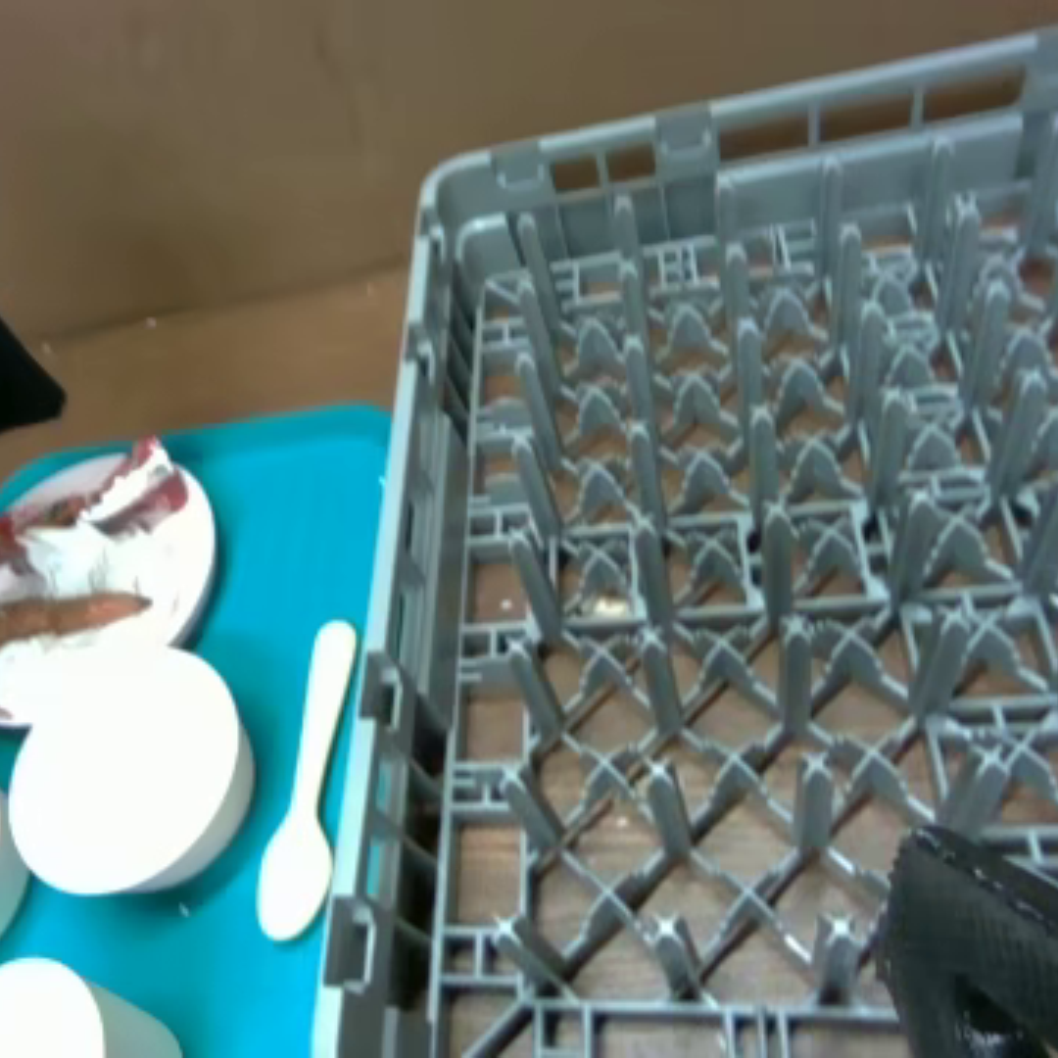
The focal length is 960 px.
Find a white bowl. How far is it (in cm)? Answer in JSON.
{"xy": [133, 768], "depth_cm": 47.3}
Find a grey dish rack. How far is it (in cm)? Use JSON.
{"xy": [742, 659], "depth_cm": 41.8}
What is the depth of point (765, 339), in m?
0.531
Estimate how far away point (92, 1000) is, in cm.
35.5
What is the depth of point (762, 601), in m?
0.445
